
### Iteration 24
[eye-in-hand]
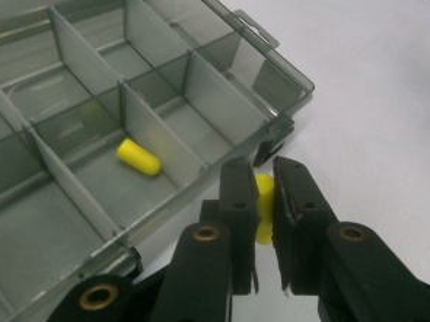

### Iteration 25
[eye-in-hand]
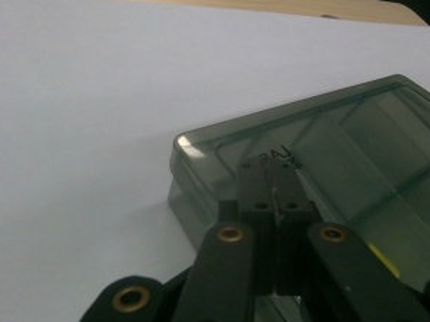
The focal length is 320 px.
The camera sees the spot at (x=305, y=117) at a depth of 17.6 cm.
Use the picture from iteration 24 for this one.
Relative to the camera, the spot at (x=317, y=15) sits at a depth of 31.8 cm.
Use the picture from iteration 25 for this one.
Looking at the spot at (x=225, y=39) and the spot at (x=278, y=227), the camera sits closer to the spot at (x=278, y=227).
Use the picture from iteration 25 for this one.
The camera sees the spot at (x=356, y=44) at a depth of 34.7 cm.
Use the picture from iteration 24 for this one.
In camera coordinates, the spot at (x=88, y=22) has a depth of 20.0 cm.
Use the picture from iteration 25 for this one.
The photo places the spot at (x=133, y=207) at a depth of 16.1 cm.
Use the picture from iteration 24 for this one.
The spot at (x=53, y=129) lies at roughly 15.1 cm from the camera.
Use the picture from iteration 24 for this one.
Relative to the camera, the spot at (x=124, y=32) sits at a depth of 22.9 cm.
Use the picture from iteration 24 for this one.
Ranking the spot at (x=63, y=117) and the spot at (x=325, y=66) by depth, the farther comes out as the spot at (x=325, y=66).
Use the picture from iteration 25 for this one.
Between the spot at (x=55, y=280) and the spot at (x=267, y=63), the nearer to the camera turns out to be the spot at (x=55, y=280).
